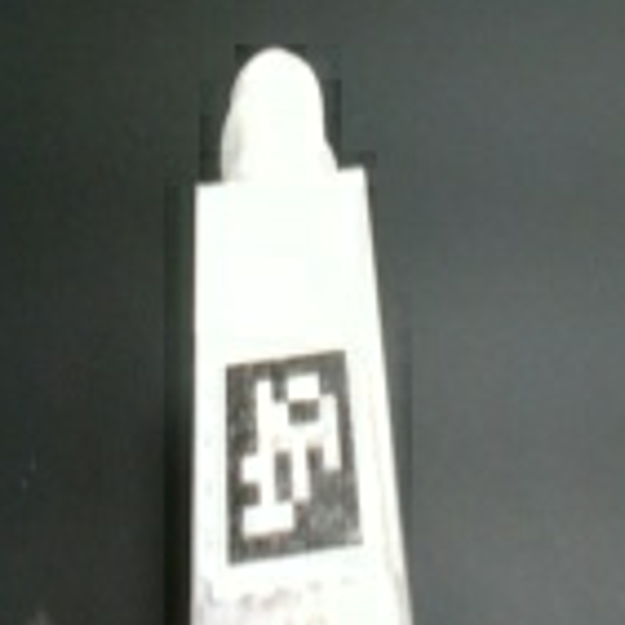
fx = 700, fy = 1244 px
- From this vantage point, how far off is the spot at (485, 441), in centimeters? Format: JSON
- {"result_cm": 14.2}
- quick q: the spot at (126, 503) under 20 centimetres from the cam? Format: JSON
- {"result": true}
- How far off is the spot at (547, 290) from the spot at (343, 507), in centimeters? Format: JSON
- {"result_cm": 7.4}
- Is the spot at (343, 507) nearer the camera than the spot at (383, 33) is? Format: JSON
- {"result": true}
- If I'm looking through this camera, how far away is the spot at (250, 130), in centimeters? Format: JSON
- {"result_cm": 13.6}
